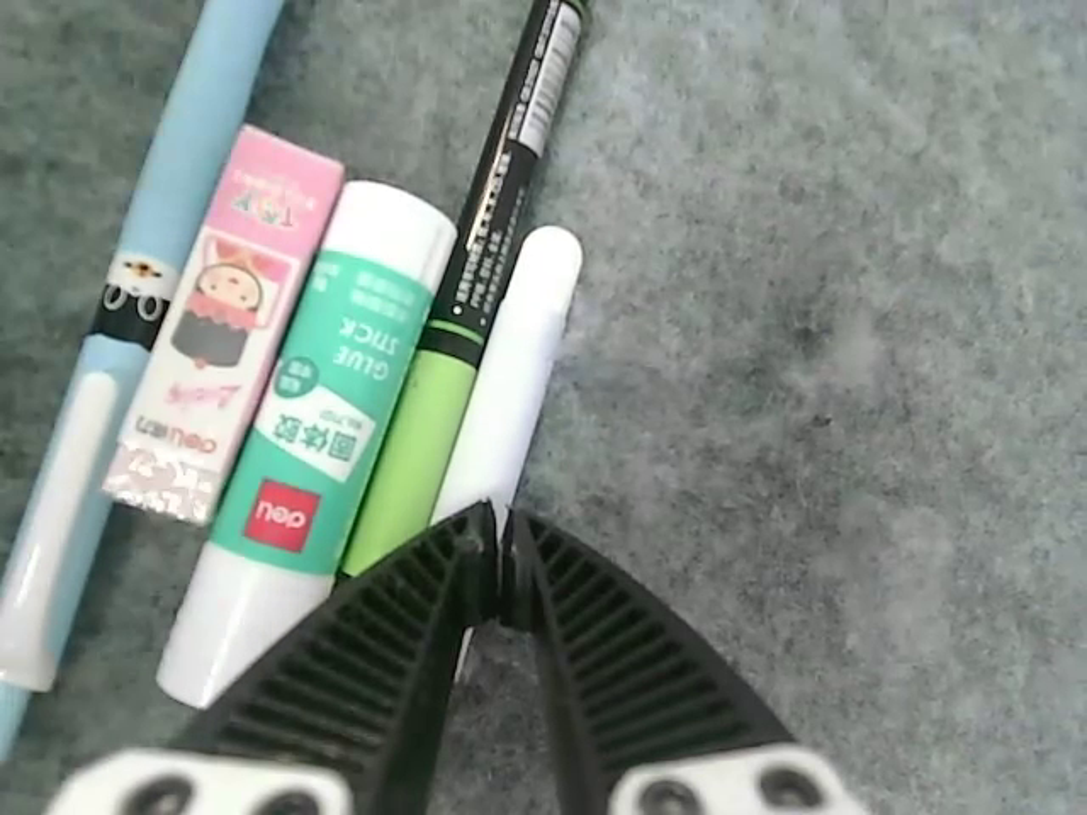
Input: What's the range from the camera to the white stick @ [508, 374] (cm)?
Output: Roughly 13.4 cm from the viewpoint.
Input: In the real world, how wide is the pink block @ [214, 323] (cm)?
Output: 1.7 cm or so.
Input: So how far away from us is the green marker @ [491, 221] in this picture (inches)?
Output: Close to 5.3 in.
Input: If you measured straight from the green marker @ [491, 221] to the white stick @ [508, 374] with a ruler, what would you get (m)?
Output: About 0.027 m apart.
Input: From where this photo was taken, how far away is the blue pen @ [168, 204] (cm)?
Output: Maybe 12.2 cm.
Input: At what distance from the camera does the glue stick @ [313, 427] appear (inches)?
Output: Maybe 4.6 in.
